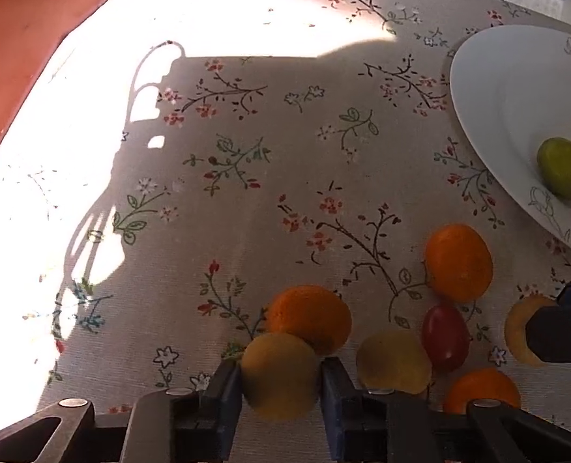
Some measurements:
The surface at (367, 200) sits 0.23 meters from the camera.
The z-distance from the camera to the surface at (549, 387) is 0.18 meters.
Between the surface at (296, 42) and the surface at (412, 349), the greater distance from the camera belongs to the surface at (296, 42).
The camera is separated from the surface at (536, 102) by 0.27 meters.
